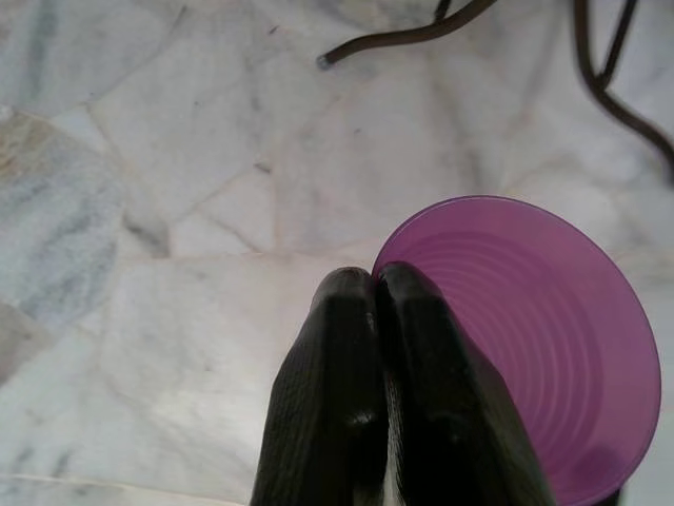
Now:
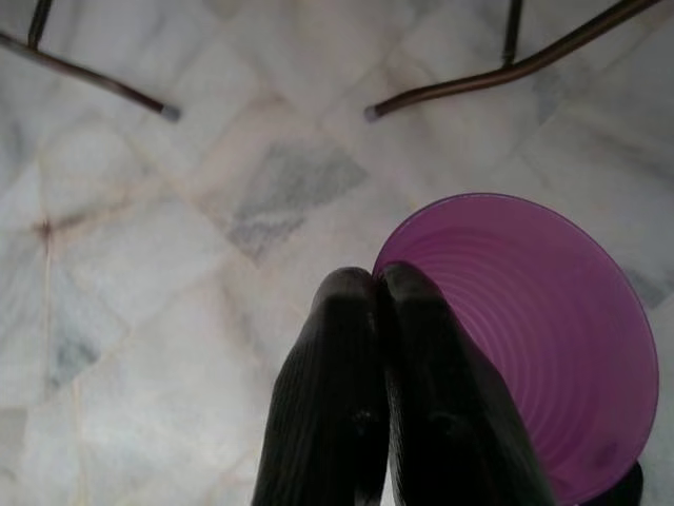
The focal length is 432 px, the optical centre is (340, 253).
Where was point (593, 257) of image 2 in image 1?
moved
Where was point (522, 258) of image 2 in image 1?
moved
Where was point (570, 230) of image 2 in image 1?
moved
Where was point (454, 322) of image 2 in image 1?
on the gripper
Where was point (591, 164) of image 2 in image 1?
out of view
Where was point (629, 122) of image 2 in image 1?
out of view
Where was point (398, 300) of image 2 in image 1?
on the gripper
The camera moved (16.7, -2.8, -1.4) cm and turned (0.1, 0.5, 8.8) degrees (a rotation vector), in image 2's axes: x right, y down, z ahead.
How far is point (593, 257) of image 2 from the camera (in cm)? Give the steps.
Match in image 1: it moved, so can't triangulate
Estimated depth ≈ 12.3 cm
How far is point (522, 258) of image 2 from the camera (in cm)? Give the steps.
Match in image 1: it moved, so can't triangulate
Estimated depth ≈ 13.5 cm
